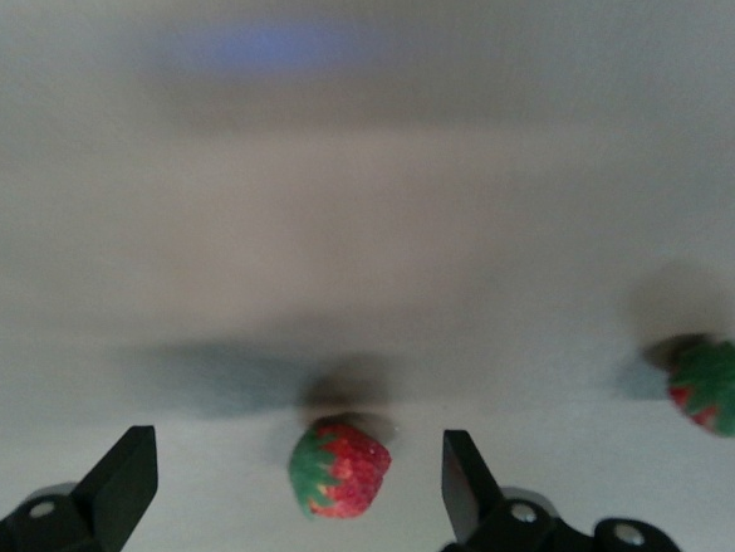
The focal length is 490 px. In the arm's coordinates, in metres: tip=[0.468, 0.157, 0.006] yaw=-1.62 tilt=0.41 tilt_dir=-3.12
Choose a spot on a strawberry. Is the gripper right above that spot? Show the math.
Strawberry: pixel (339, 465)
Spot straight below the gripper: (304, 437)
Error right in the image ~ 0.011 m
Error up in the image ~ -0.003 m
Image right, in the arm's axes = (cos(yaw), sin(yaw)) = (cos(-1.62), sin(-1.62)) = (-0.049, -0.999)
Image up, in the arm's axes = (-sin(yaw), cos(yaw)) = (0.999, -0.049)
Move = error right * image right + error up * image up = 0.011 * (-0.049, -0.999) + (-0.003) * (0.999, -0.049) = (-0.004, -0.011) m
Target = tip + move = (0.468, 0.157) + (-0.004, -0.011) = (0.464, 0.146) m
Length of the move = sqrt((-0.004)**2 + (-0.011)**2) = 0.012 m
Lined up (within 0.02 m)? 0.012 < 0.02, so yes
